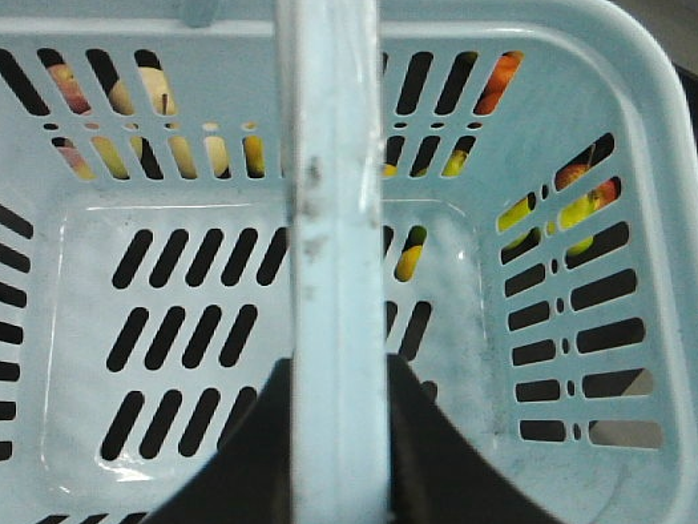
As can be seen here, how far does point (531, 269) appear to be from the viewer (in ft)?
1.000

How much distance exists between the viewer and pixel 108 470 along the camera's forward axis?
31.1 centimetres

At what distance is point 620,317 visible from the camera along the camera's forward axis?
0.236 metres

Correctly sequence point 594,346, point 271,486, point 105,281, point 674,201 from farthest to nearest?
point 105,281
point 594,346
point 674,201
point 271,486

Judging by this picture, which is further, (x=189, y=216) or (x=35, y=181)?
(x=189, y=216)

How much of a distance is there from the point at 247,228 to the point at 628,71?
0.654ft

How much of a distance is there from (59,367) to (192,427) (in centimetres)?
7.0

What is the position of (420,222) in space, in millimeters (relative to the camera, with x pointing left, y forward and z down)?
(-38, 350, -21)

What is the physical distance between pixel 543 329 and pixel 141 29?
0.203 meters

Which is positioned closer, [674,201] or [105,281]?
[674,201]

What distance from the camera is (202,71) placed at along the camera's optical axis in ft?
0.779

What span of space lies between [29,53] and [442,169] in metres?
0.189

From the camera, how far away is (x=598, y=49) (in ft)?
0.736

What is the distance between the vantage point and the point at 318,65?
0.092m

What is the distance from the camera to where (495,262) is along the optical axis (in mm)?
330

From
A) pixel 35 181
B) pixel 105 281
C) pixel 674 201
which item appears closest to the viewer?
pixel 674 201

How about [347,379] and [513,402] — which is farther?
[513,402]

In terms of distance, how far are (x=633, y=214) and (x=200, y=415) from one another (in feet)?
0.716

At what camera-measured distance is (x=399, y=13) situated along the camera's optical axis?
0.220 meters

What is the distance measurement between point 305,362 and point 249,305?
0.862 feet

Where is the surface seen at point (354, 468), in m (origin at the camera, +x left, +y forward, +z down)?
(-0.001, 0.082, 0.025)

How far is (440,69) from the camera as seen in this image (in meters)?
0.248

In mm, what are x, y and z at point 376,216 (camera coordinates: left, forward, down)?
(-4, 93, -7)
